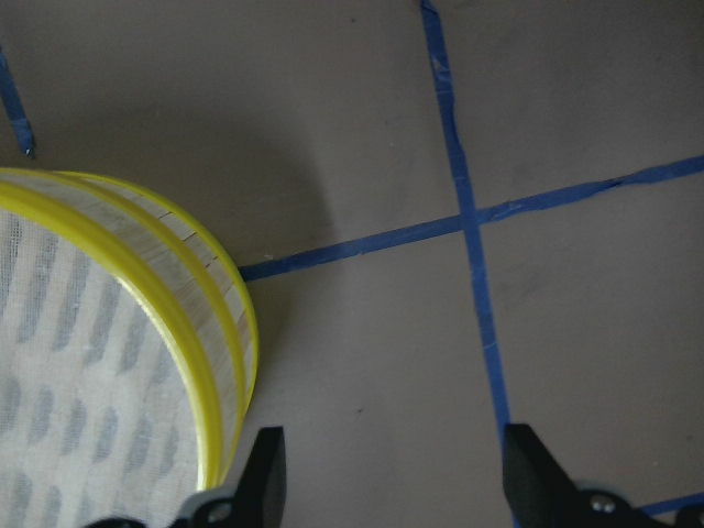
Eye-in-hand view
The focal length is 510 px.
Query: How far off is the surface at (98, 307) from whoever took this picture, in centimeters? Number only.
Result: 22.9
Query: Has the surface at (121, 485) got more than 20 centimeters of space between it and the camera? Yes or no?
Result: Yes.
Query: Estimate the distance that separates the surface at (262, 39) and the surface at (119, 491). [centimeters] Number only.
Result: 24.7
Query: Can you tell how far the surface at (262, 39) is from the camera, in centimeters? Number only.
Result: 28.5
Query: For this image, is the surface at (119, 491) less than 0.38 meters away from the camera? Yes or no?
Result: Yes.
